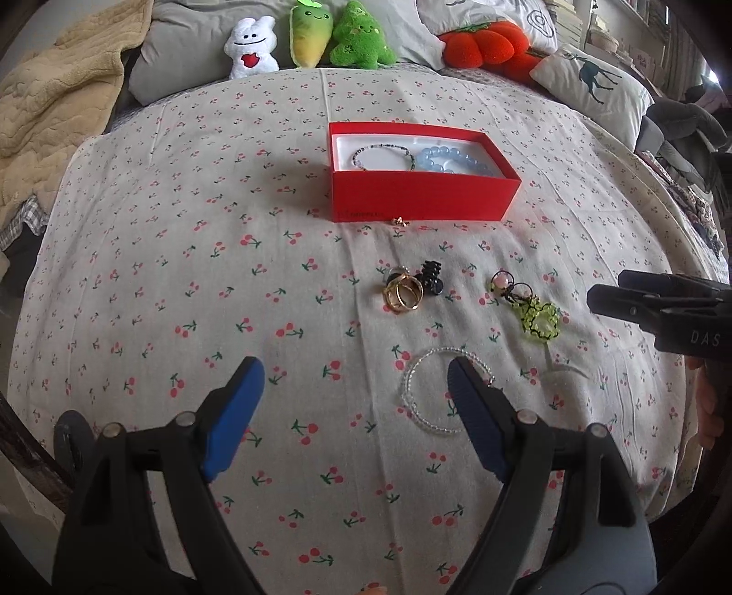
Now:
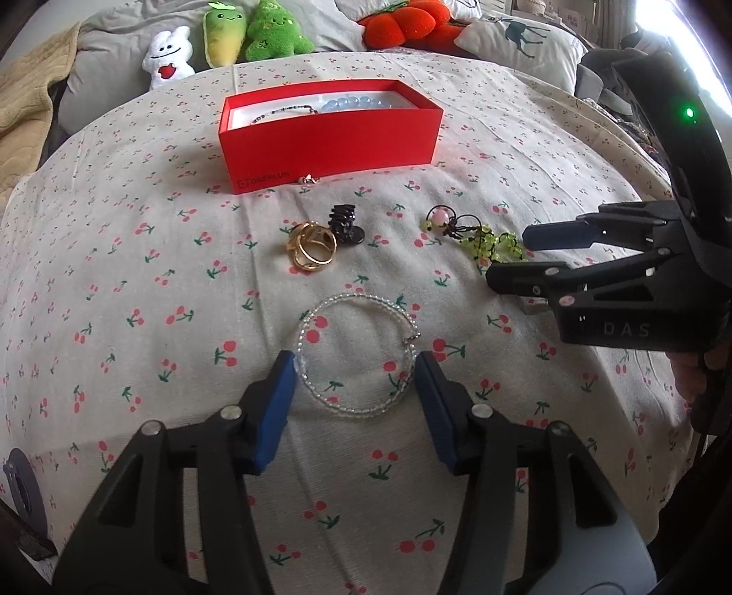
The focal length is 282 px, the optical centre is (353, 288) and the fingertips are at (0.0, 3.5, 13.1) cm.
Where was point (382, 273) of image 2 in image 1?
[453, 323]
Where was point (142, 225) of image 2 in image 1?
[247, 237]
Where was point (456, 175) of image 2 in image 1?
[520, 239]
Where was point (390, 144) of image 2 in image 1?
[472, 204]
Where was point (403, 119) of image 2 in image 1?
[488, 186]
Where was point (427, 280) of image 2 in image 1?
[484, 335]
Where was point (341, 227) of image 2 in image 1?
[429, 282]
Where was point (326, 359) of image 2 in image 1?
[407, 383]
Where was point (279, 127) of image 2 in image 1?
[385, 178]
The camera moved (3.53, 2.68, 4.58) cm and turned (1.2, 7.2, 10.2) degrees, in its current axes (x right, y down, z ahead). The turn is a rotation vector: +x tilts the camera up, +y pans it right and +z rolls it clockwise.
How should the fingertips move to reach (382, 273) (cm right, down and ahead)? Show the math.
Same point in image 1: (453, 323)
Lens distortion: small
Corrected for the turn = (453, 323) rotated by (-1.2, -7.2, -10.2) degrees = (420, 313)
Parallax in y = 313 − 273 = 40 px
Pixels from centre = 313 − 288 = 25 px
Depth = (focal length × move down − pixels from centre × move ahead) ÷ parallax = (282 × 2.68 − 25 × 4.58) ÷ 40 = (755.76 − 114.5) ÷ 40 = 641.26 ÷ 40 = 16.0 cm
Right of the camera = (x − centre x) × depth ÷ focal length = (382 − 353) × 16.0 ÷ 282 = 1.6 cm
Down from the camera = (y − centre y) × depth ÷ focal length = (273 − 288) × 16.0 ÷ 282 = -0.9 cm
Offset = (right, down, depth) − fingertips = (1.6, -0.9, 16.0) − (0.0, 3.5, 13.1) = (1.6, -4.4, 2.9) cm
Between the fingers? no
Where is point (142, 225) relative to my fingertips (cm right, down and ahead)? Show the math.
Same point in image 1: (247, 237)
Lens distortion: too large to triangulate
Depth ≈ 16.7 cm
Right of the camera ≈ -16.2 cm
Down from the camera ≈ -4.8 cm
Offset = (right, down, depth) − fingertips = (-16.2, -4.8, 16.7) − (0.0, 3.5, 13.1) = (-16.2, -8.3, 3.6) cm
Between the fingers? no
